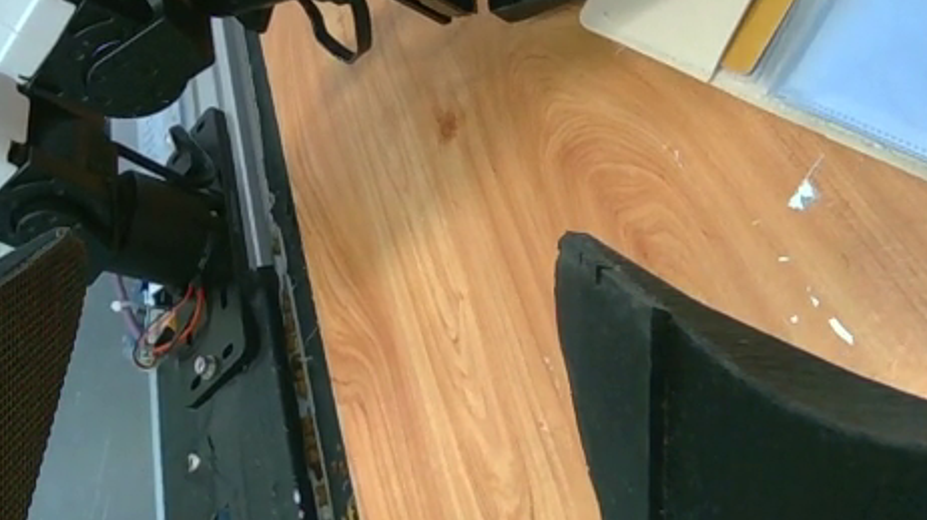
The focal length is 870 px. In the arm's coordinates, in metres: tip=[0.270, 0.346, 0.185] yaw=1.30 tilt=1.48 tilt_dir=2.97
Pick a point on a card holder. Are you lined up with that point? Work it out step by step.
Card holder: pixel (907, 61)
Going straight down, the gripper lands at: (782, 422)
Offset right in the picture: about 0.064 m
Offset up in the picture: about 0.087 m
Picture right, in the arm's axes = (cos(yaw), sin(yaw)) = (cos(1.30), sin(1.30)) = (0.267, 0.964)
Picture up, in the arm's axes = (-sin(yaw), cos(yaw)) = (-0.964, 0.267)
Move = offset right * picture right + offset up * picture up = 0.064 * (0.267, 0.964) + 0.087 * (-0.964, 0.267) = (-0.067, 0.085) m
Goal = tip + move = (0.270, 0.346) + (-0.067, 0.085) = (0.203, 0.431) m
Distance to move = sqrt((-0.067)^2 + 0.085^2) = 0.108 m
Lined up (within 0.02 m)? 0.108 >= 0.02, so no
